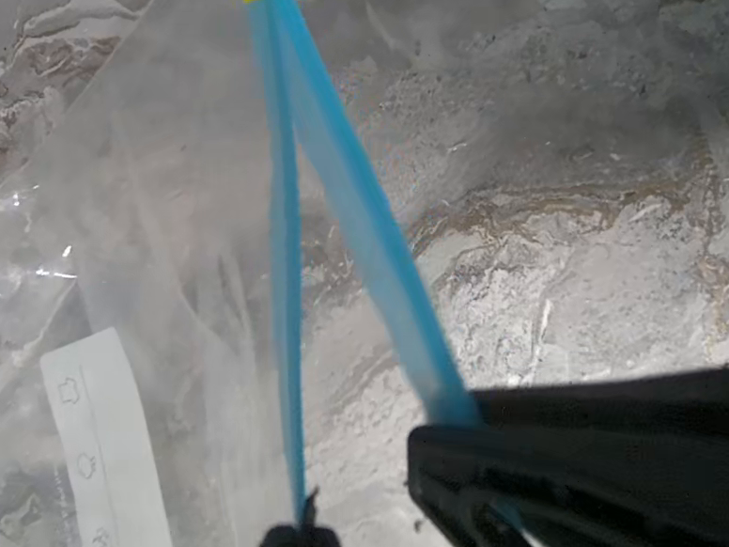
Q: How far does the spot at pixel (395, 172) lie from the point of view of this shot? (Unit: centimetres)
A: The spot at pixel (395, 172) sits about 23 centimetres away.
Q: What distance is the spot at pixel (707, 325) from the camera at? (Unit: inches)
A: 9 inches, roughly.
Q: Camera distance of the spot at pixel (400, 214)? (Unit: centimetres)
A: Roughly 23 centimetres.
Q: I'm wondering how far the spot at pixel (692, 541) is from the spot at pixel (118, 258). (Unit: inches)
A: roughly 9 inches
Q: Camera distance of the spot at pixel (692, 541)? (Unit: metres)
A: Maybe 0.09 metres.
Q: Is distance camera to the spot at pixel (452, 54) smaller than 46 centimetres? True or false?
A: True.
